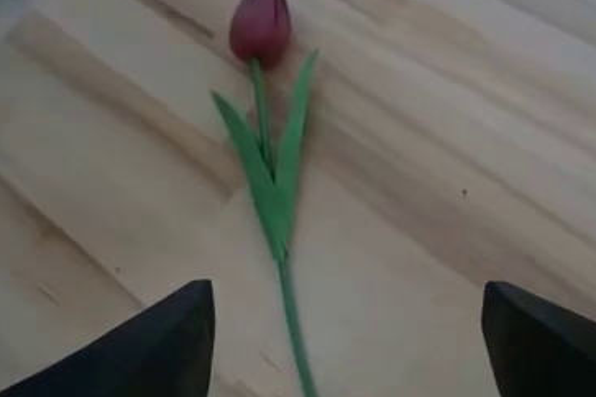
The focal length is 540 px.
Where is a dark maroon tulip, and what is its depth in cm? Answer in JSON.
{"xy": [263, 25], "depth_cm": 29.7}
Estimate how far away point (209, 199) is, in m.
0.296
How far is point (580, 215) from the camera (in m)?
0.262
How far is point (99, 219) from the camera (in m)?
0.303
